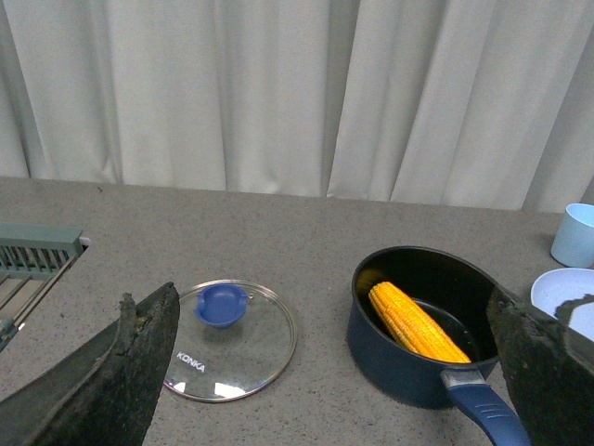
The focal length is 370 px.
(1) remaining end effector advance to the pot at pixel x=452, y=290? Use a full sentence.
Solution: Moving straight along its axis, the tool tip reaches the level of the pot after 10.8 in.
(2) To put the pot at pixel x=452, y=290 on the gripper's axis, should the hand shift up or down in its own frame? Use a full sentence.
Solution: In gripper coordinates, the vertical direction toward the pot at pixel x=452, y=290 is down.
